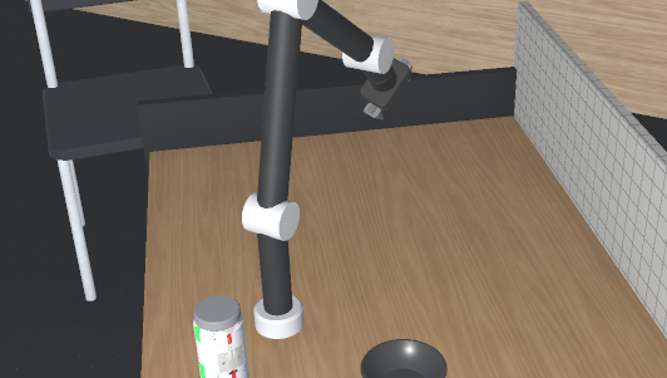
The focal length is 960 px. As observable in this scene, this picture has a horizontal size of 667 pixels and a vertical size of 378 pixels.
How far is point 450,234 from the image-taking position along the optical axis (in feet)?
5.35

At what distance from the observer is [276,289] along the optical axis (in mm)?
1384

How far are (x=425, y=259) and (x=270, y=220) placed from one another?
35.9cm

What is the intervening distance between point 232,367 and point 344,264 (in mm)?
335

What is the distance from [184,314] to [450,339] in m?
0.40

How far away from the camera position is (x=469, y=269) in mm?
1544

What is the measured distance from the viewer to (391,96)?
5.058ft

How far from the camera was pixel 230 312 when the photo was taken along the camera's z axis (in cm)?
127.2

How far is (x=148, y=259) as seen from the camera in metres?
1.60

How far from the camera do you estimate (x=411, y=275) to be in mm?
1536

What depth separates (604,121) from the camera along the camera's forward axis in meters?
1.52

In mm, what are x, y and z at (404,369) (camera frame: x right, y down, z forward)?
(99, 252, 1343)

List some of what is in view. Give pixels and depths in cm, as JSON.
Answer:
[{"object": "jar", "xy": [221, 344], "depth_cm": 126.9}, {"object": "bowl", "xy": [404, 369], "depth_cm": 134.3}]

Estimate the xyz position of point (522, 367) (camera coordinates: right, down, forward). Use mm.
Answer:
(264, 249, 1343)
